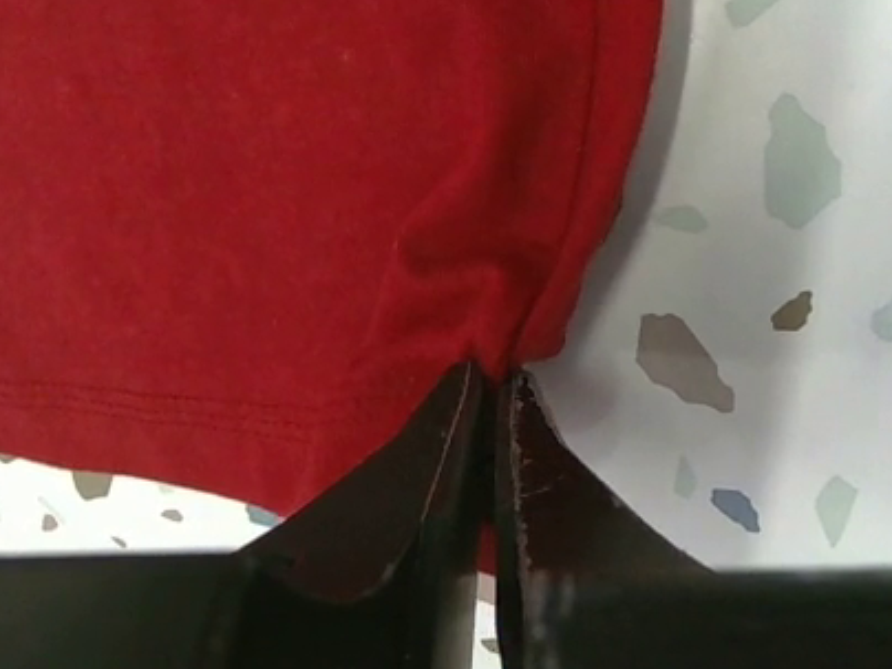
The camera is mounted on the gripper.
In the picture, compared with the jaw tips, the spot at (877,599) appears lower.
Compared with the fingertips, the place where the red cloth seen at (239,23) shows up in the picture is higher.
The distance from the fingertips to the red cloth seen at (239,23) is 0.08 metres.
